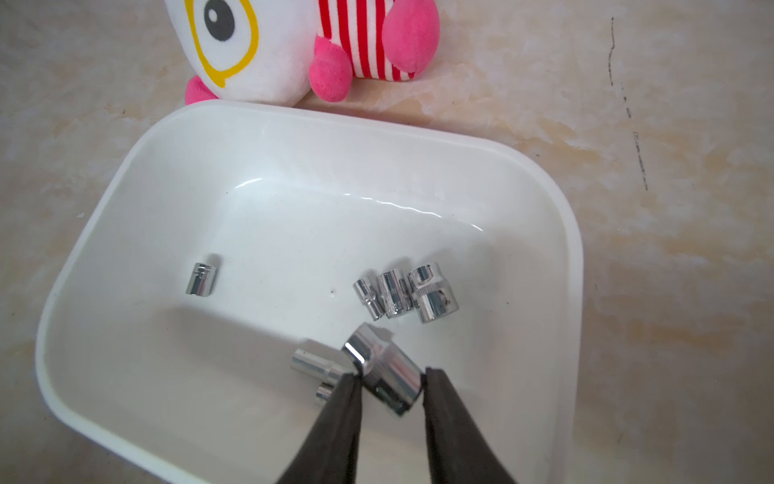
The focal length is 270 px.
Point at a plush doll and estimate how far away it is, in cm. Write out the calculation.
Position in the image: (262, 47)
Opposite edges: (185, 52), (434, 52)
Apparent size = 434 - 185 = 249 px
Real size: about 17.8 cm
Distance from the camera = focal length * real size / apparent size = 270 * 17.8 / 249 = 19.3 cm
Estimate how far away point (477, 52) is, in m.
0.235
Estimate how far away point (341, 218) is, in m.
0.199
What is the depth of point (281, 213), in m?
0.208
